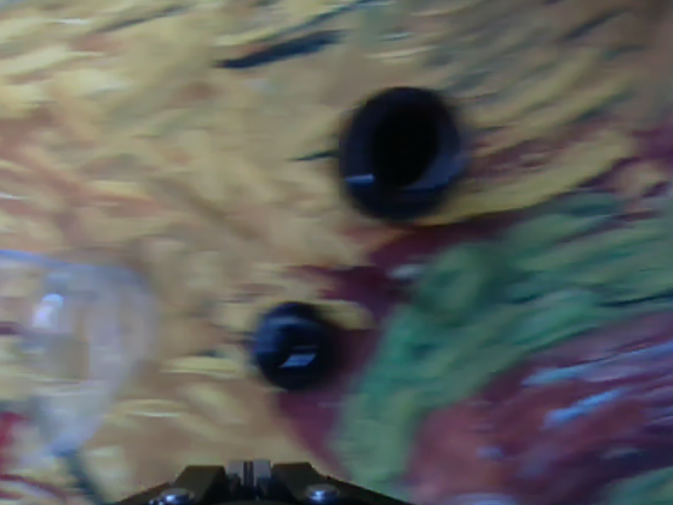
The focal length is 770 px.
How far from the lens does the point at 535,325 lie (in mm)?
399

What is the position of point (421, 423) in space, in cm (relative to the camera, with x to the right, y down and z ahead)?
(4.3, 8.7, 39.7)

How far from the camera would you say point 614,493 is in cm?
40.3

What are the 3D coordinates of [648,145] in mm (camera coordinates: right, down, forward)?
(153, -52, 399)

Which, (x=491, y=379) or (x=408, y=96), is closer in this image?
(x=408, y=96)

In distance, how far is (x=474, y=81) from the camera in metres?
0.394

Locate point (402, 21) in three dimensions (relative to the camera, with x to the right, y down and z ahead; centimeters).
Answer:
(3.3, -11.5, 39.1)

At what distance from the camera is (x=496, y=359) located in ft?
1.307

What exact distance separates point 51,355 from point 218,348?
8.7cm

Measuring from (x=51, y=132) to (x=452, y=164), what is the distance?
0.210 metres

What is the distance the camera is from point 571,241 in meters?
0.399

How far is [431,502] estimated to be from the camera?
39.9 centimetres

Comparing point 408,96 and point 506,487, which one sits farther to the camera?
point 506,487

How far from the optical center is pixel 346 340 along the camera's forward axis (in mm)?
394

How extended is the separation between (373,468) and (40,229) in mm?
211

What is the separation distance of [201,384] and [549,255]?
18.8 centimetres

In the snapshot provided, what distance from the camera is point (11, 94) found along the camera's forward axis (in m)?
0.381

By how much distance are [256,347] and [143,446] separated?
0.269 feet

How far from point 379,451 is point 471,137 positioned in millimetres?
165

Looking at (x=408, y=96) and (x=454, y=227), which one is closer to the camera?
(x=408, y=96)

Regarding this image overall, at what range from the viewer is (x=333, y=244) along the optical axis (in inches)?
15.45
